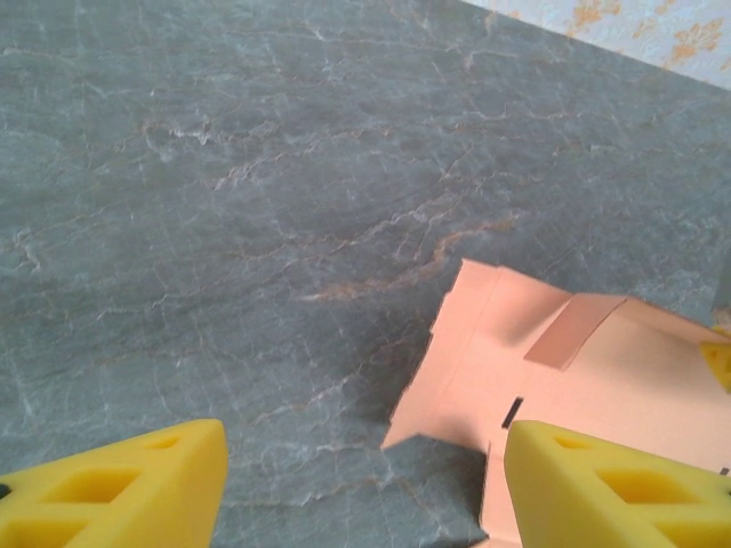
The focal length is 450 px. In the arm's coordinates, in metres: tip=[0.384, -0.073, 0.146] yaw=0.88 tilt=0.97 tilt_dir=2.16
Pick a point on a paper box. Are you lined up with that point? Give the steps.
Paper box: pixel (514, 353)
Spot straight below the gripper: (255, 470)
Error right in the image ≈ 0.122 m
Error up in the image ≈ 0.058 m
Image right, in the arm's axes = (cos(yaw), sin(yaw)) = (cos(0.88), sin(0.88)) = (0.637, 0.771)
Image up, in the arm's axes = (-sin(yaw), cos(yaw)) = (-0.771, 0.637)
Move = error right × image right + error up × image up = 0.122 × (0.637, 0.771) + 0.058 × (-0.771, 0.637) = (0.033, 0.131) m
Target = tip + move = (0.384, -0.073) + (0.033, 0.131) = (0.417, 0.058) m
Length of the move = √(0.033² + 0.131²) = 0.135 m
Lined up (within 0.02 m)? 0.135 ≥ 0.02, so no
